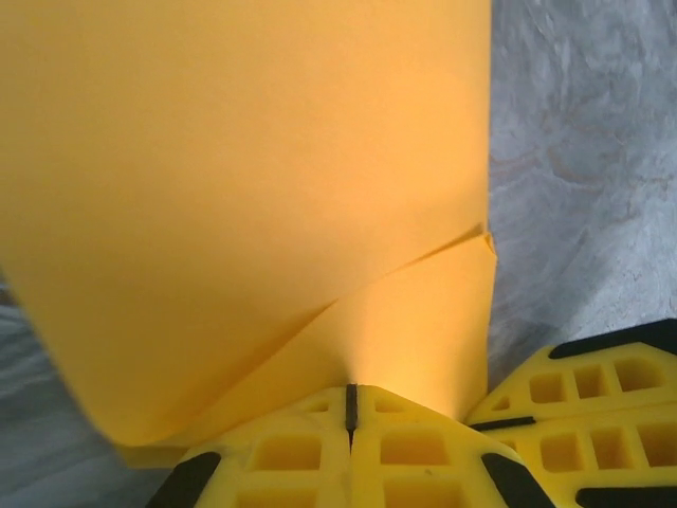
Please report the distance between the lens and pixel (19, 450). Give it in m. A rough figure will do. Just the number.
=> 0.06
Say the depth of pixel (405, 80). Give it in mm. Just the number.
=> 85
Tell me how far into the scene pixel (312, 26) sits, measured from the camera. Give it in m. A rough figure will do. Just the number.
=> 0.07
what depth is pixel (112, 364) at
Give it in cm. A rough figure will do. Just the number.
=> 6
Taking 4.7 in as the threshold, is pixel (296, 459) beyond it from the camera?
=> Nope
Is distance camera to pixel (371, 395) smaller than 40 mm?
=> Nope
